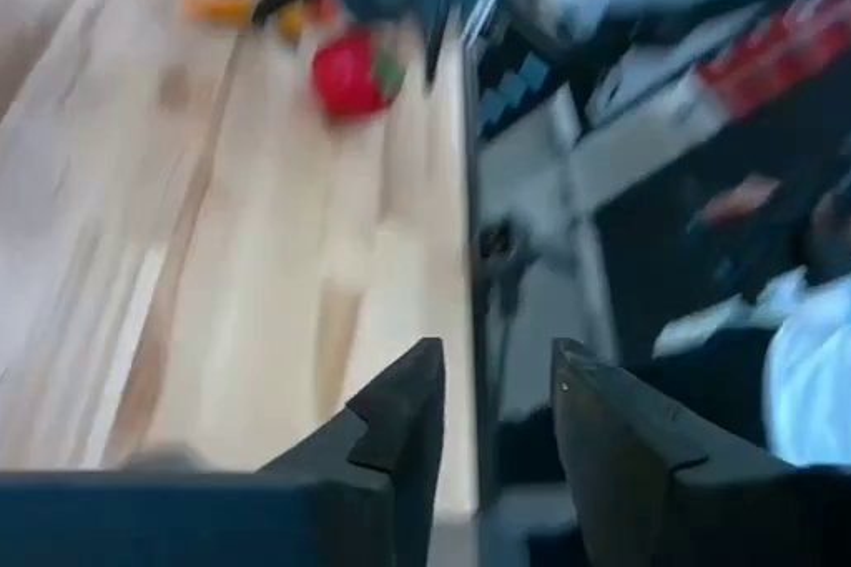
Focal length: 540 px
Q: Where does the pepper near (356, 70) sit laterally compared with the fingertips?
[1] left by 0.080 meters
[2] right by 0.080 meters
A: 1
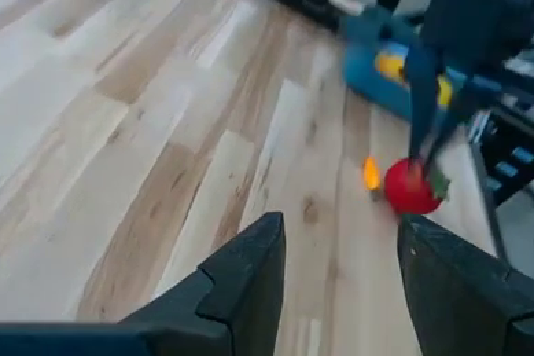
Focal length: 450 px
Q: Where does the red fruit near (408, 193) sit laterally compared with the fingertips?
[1] left by 0.097 meters
[2] right by 0.097 meters
A: 2
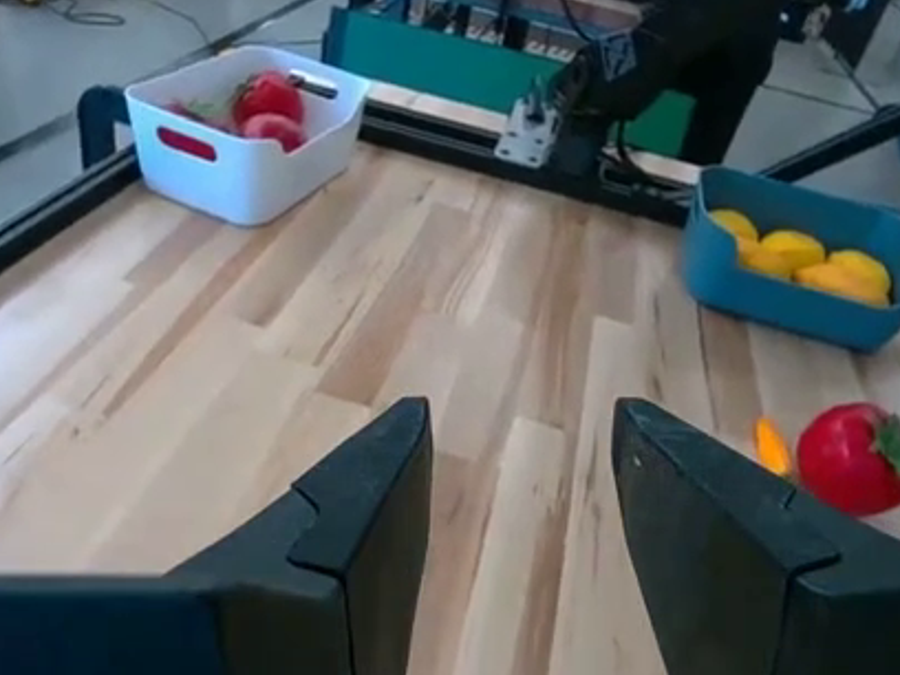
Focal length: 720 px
Q: Where does the red fruit near (854, 451) sit laterally compared with the fingertips?
[1] right by 0.219 meters
[2] left by 0.219 meters
A: 1
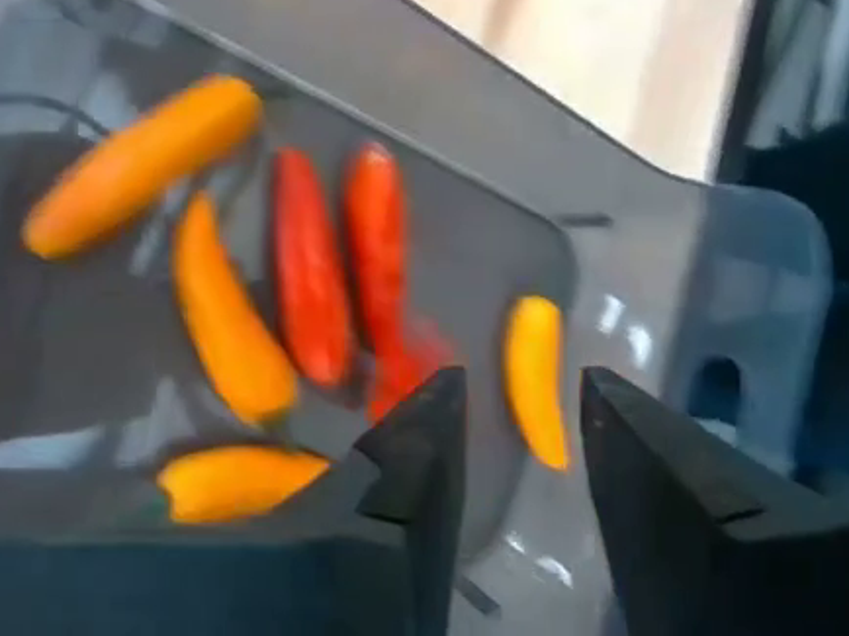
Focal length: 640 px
Q: Where does the thin red pepper near (315, 314) sit laterally compared with the fingertips?
[1] left by 0.050 meters
[2] right by 0.050 meters
A: 1
